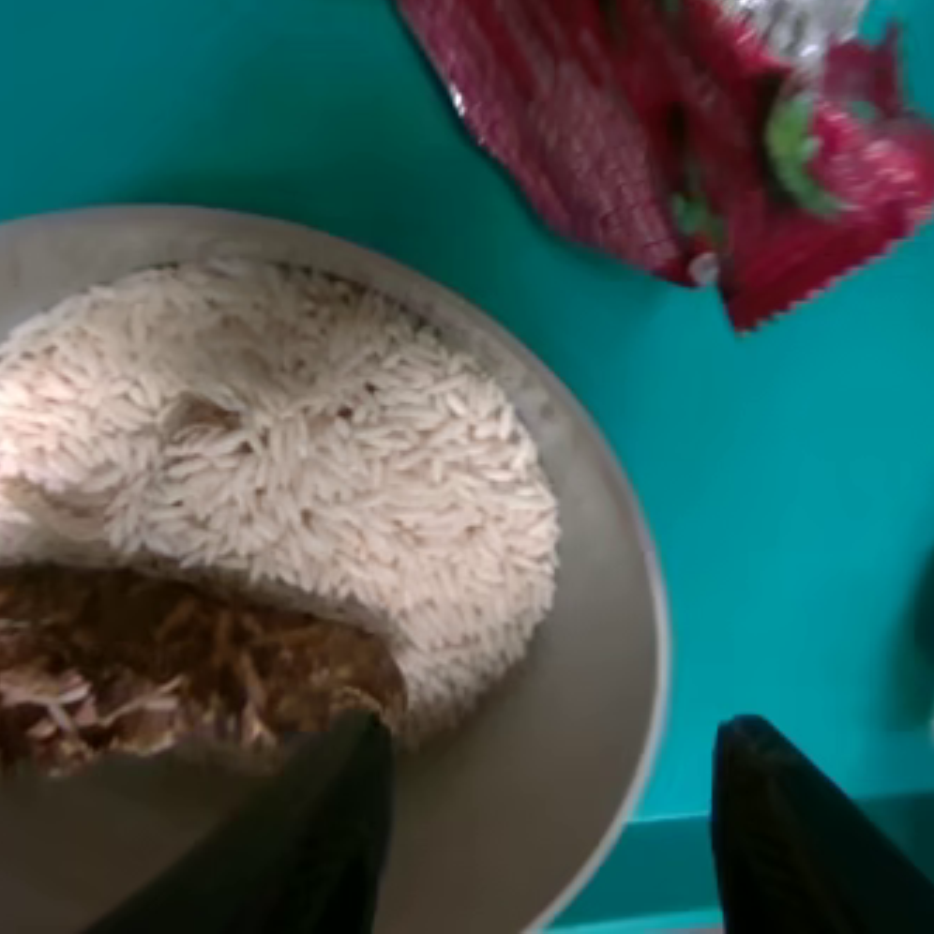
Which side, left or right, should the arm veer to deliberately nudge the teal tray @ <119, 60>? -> left
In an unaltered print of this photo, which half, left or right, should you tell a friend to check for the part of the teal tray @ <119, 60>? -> left
